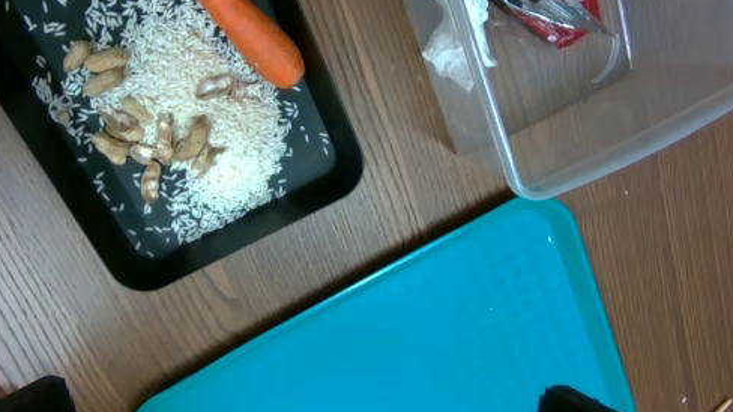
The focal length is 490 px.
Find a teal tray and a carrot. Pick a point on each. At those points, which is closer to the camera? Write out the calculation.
Teal tray: pixel (373, 403), depth: about 43.2 cm
Carrot: pixel (263, 42), depth: about 31.0 cm
Comparison: 31.0 < 43.2
Closer: carrot
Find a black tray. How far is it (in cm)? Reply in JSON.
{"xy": [146, 260], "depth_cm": 35.9}
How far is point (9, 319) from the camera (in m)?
0.357
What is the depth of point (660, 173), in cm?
41.9
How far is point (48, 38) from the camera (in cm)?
30.8
